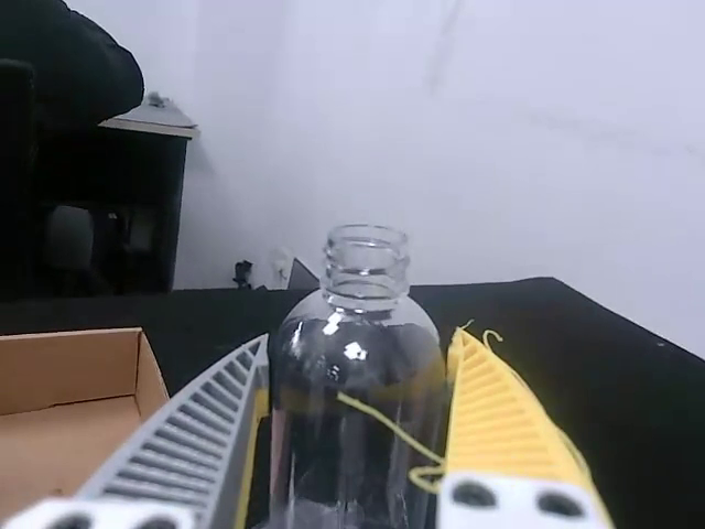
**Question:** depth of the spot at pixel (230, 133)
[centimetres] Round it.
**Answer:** 162 cm

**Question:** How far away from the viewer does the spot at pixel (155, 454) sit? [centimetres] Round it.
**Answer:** 8 cm

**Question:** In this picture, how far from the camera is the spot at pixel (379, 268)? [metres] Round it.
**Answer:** 0.12 m

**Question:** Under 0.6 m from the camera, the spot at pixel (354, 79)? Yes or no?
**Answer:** No

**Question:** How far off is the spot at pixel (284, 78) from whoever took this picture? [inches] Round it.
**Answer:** 56 in

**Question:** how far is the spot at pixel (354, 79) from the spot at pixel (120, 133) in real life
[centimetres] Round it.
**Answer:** 70 cm

